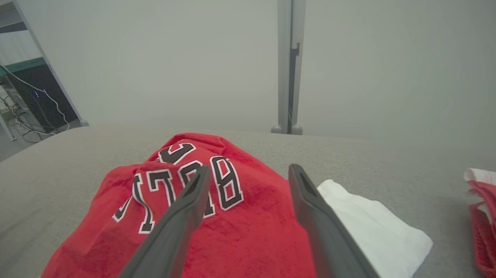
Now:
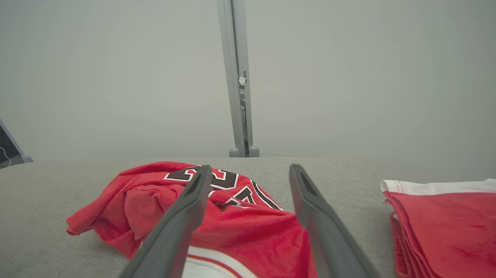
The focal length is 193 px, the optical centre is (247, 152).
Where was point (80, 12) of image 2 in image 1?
out of view
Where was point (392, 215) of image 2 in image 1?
[475, 206]
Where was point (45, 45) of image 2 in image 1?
[103, 15]
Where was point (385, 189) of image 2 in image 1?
[471, 178]
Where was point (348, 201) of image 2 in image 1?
[417, 188]
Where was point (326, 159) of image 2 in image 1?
[388, 143]
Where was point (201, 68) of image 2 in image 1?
[251, 39]
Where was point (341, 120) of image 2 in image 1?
[401, 103]
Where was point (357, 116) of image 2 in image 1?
[420, 99]
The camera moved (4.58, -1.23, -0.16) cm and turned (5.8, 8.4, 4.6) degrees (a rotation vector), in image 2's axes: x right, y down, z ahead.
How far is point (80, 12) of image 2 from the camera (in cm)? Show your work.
Same point in image 1: out of view, so can't triangulate
Estimated depth ≈ 54.7 cm
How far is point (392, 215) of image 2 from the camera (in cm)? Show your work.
Same point in image 1: (475, 206)
Lens distortion: too large to triangulate
Estimated depth ≈ 20.7 cm
